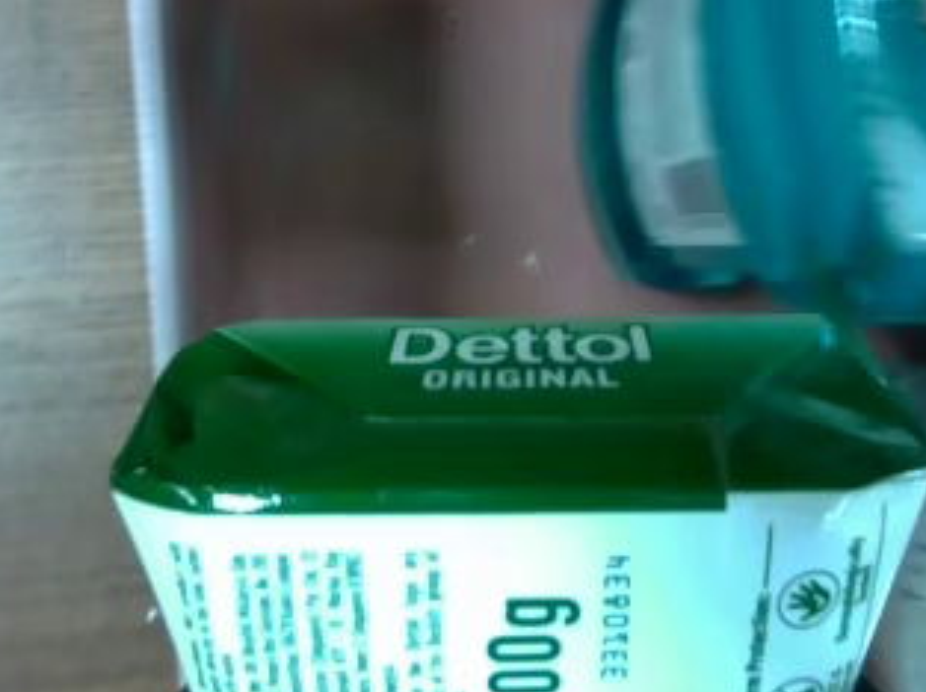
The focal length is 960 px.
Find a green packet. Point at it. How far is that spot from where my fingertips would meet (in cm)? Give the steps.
Where the fingertips would meet: pixel (528, 681), depth ~ 9.5 cm
Green packet: pixel (525, 536), depth ~ 6.2 cm
Ahead = object depth - fingertip depth = 6.2 - 9.5 = -3.3 cm
Right of the fingertips ~ 0.0 cm
Down from the fingertips ~ -2.1 cm
Distance = sqrt(ahead**2 + right**2 + down**2) = sqrt((-3.3)**2 + 0.0**2 + (-2.1)**2) = 3.9 cm
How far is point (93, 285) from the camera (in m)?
0.214
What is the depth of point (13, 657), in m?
0.219
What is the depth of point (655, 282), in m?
0.218
